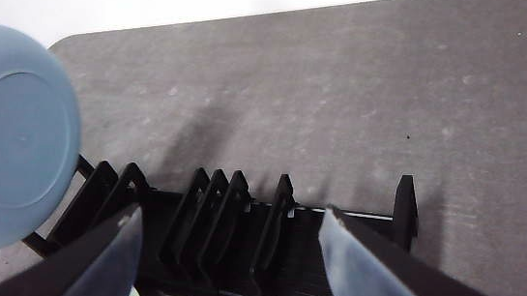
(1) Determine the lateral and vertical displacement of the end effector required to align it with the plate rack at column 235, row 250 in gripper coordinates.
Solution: right by 0.2 cm; down by 21.1 cm
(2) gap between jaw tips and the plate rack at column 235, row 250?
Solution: 34.9 cm
